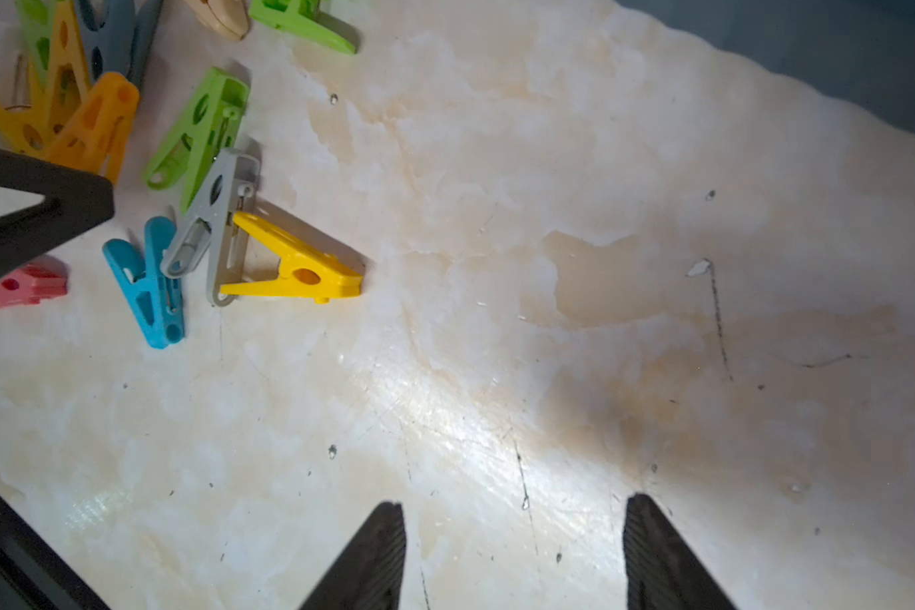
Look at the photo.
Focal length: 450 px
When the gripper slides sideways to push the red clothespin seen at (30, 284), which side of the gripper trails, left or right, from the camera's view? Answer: right
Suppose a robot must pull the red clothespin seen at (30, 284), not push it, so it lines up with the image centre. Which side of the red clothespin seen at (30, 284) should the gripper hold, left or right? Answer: right
